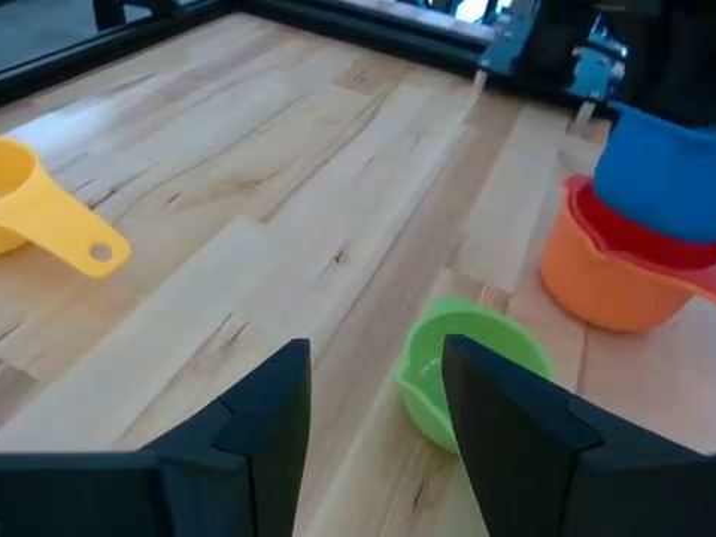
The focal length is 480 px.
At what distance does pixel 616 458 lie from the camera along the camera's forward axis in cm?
5.7

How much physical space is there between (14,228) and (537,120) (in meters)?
0.445

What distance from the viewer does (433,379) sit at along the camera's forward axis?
0.236 meters

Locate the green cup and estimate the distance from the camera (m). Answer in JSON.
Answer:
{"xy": [427, 367], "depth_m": 0.235}

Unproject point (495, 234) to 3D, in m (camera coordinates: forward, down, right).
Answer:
(0.339, -0.023, 0.094)

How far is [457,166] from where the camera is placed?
0.396 meters

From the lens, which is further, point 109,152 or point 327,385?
point 109,152

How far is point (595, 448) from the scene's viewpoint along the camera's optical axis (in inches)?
2.37

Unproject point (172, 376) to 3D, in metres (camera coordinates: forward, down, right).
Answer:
(0.225, 0.052, -0.089)

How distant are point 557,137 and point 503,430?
0.439 m

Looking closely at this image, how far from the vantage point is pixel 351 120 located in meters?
0.429

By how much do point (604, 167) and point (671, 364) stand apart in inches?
4.57

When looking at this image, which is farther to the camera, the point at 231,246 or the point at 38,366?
the point at 231,246

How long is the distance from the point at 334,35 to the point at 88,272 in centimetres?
44.5

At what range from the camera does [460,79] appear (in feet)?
1.723

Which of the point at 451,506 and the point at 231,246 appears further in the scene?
the point at 231,246

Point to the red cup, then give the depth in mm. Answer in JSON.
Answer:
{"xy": [625, 269], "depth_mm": 257}

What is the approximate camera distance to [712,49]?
22.7cm

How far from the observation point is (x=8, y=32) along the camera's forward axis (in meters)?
2.452
